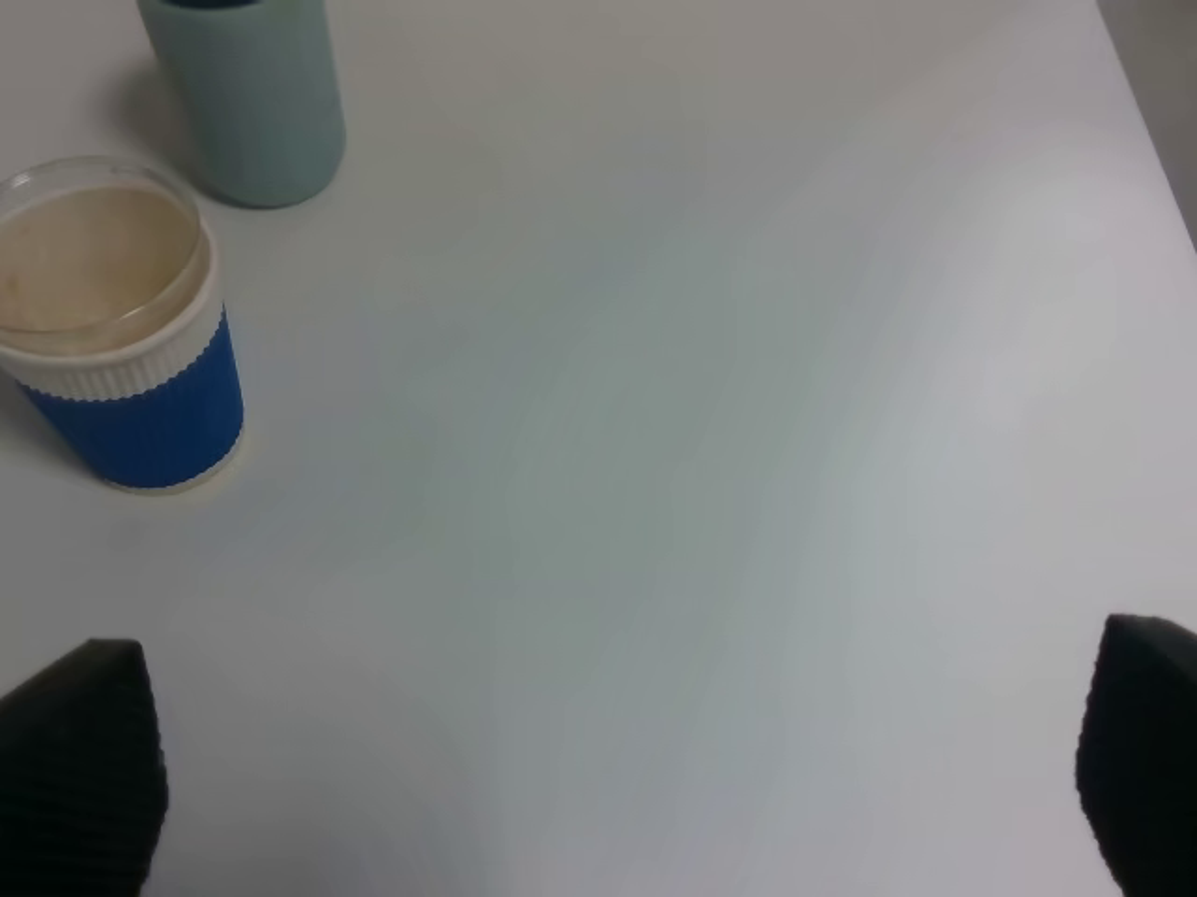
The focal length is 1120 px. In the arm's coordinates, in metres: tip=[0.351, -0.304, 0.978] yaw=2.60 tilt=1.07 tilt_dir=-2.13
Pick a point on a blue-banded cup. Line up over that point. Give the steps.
Blue-banded cup: pixel (122, 326)
Where the gripper would land: below the picture
Offset right in the picture ≈ -0.130 m
Offset up in the picture ≈ 0.174 m
Picture right, in the arm's axes = (cos(yaw), sin(yaw)) = (cos(2.60), sin(2.60)) = (-0.857, 0.516)
Picture up, in the arm's axes = (-sin(yaw), cos(yaw)) = (-0.516, -0.857)
Move = offset right × picture right + offset up × picture up = -0.130 × (-0.857, 0.516) + 0.174 × (-0.516, -0.857) = (0.022, -0.216) m
Goal = tip + move = (0.351, -0.304) + (0.022, -0.216) = (0.373, -0.520) m
Length of the move = √(0.022² + (-0.216)²) = 0.217 m
Lined up to begin with (within 0.02 m)? 0.217 ≥ 0.02, so no
